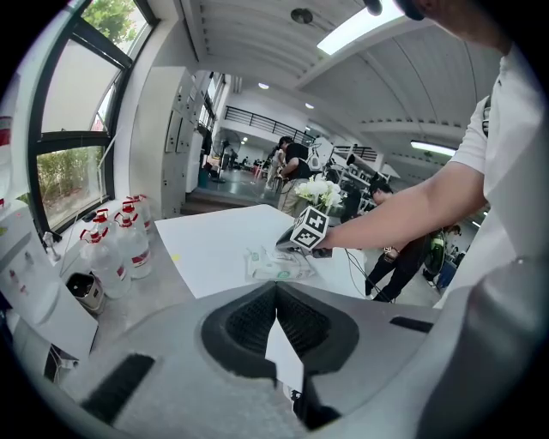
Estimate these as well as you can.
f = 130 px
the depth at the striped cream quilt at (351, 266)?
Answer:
not in view
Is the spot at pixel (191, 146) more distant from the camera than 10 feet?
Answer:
no
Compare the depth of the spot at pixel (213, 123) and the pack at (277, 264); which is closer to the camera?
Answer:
the pack at (277, 264)
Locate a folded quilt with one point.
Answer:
not in this picture
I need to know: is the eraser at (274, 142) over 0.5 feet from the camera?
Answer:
no eraser visible
